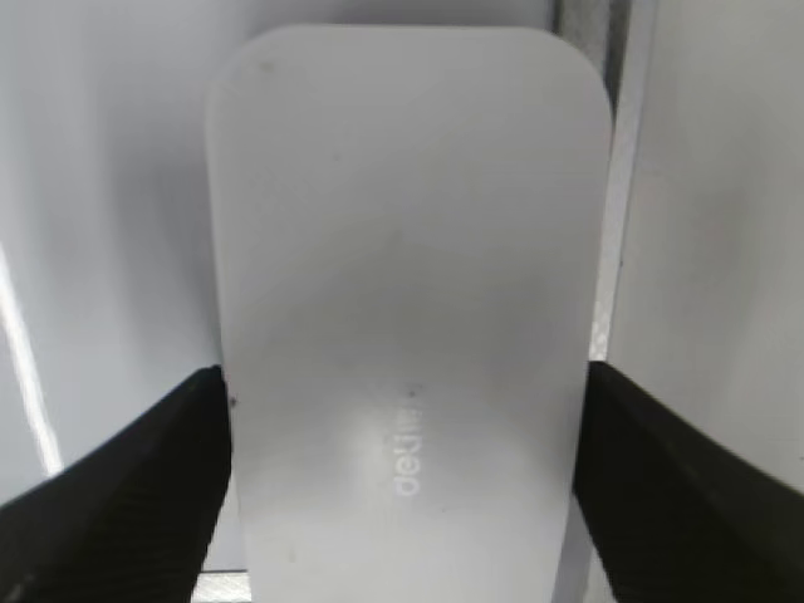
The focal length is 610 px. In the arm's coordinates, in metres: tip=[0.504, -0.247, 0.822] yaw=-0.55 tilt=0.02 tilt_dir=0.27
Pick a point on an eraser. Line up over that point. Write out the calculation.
Eraser: at (402, 289)
Where the gripper would land: (398, 408)
Offset right in the image ≈ 0.000 m
Offset up in the image ≈ 0.029 m
Image right, in the arm's axes = (cos(yaw), sin(yaw)) = (cos(-0.55), sin(-0.55)) = (0.853, -0.523)
Image up, in the arm's axes = (-sin(yaw), cos(yaw)) = (0.523, 0.853)
Move = offset right × image right + offset up × image up = 0.000 × (0.853, -0.523) + 0.029 × (0.523, 0.853) = (0.015, 0.025) m
Target = tip + move = (0.504, -0.247) + (0.015, 0.025) = (0.519, -0.222) m
Length of the move = √(0.015² + 0.025²) = 0.029 m
Lined up already (within 0.02 m)? 0.029 ≥ 0.02, so no
